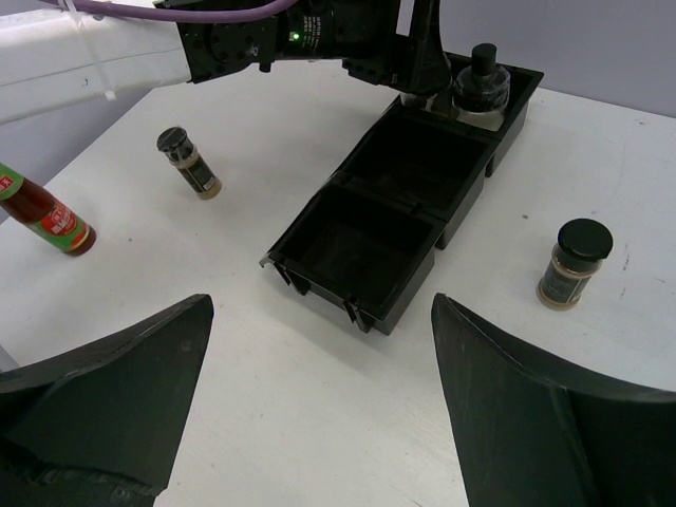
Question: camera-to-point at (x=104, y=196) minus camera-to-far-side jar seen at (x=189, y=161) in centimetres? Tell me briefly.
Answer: Just about 11.3 cm.

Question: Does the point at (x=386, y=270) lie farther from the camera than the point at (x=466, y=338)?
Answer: yes

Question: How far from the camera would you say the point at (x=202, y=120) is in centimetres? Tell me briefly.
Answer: About 70.5 cm from the camera.

